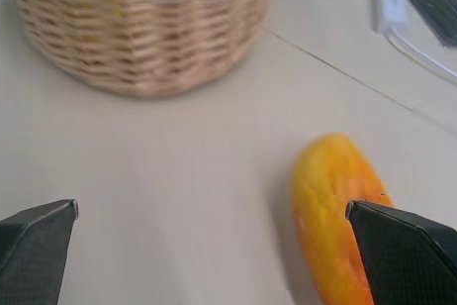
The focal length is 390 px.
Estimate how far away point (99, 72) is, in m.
0.264
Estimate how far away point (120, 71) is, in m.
0.259
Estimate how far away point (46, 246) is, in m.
0.081
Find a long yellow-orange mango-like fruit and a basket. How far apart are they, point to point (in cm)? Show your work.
Long yellow-orange mango-like fruit: pixel (334, 174), depth ~ 21.5 cm
Basket: pixel (161, 28), depth ~ 23.3 cm
Gap in the image plane ~ 13.0 cm
Depth gap = 23.3 - 21.5 = 1.8 cm
Straight-line distance = sqrt(gap in the image plane**2 + depth gap**2) = sqrt(13.0**2 + 1.8**2) = 13.1 cm
